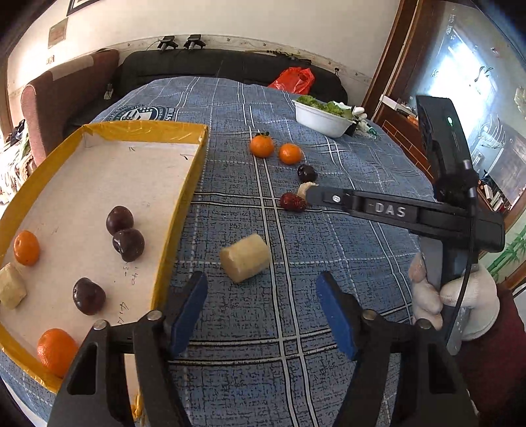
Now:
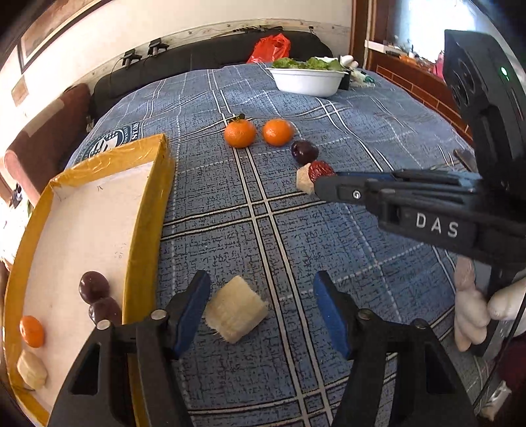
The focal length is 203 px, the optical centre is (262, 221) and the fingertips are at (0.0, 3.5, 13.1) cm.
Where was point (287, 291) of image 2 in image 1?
[280, 259]
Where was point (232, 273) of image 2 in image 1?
[243, 238]
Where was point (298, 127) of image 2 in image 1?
[306, 155]
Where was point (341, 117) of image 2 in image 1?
[340, 156]
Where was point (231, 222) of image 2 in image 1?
[246, 205]
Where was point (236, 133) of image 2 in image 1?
[261, 145]
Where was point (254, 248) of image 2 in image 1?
[261, 226]
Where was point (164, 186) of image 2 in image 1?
[200, 166]
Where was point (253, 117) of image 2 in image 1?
[272, 137]
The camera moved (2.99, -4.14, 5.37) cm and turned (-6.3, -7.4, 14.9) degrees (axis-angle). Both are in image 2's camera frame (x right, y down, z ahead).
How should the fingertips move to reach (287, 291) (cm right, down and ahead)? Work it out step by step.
In image 1: (280, 259)
Lens distortion: small
Without the rotation = (280, 259) rotated by (6.3, 7.4, -14.9) degrees = (313, 228)
Shift in y = 228 - 291 = -63 px
Pixels from centre = 228 - 221 = 7 px
Depth = (focal length * move down - pixels from centre * move ahead) / shift = (203 * (-4.14) - 7 * 5.37) / (-63) = (-840.42 - 37.59) / (-63) = -878.01 / (-63) = 13.9 cm
Right of the camera ≈ 1.8 cm
Down from the camera ≈ 5.1 cm
Offset = (right, down, depth) - fingertips = (1.8, 5.1, 13.9) - (0.0, 3.5, 13.1) = (1.8, 1.6, 0.8) cm
Between the fingers? maybe
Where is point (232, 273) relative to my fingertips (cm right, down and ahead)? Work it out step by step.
In image 1: (243, 238)
Lens distortion: small
Without the rotation = (243, 238) rotated by (6.3, 7.4, -14.9) degrees = (271, 217)
Shift in y = 217 - 273 = -56 px
Pixels from centre = 217 - 221 = -4 px
Depth = (focal length * move down - pixels from centre * move ahead) / shift = (203 * (-4.14) - (-4) * 5.37) / (-56) = (-840.42 - (-21.48)) / (-56) = -818.94 / (-56) = 14.6 cm
Right of the camera ≈ -2.2 cm
Down from the camera ≈ 3.9 cm
Offset = (right, down, depth) - fingertips = (-2.2, 3.9, 14.6) - (0.0, 3.5, 13.1) = (-2.2, 0.4, 1.5) cm
Between the fingers? maybe
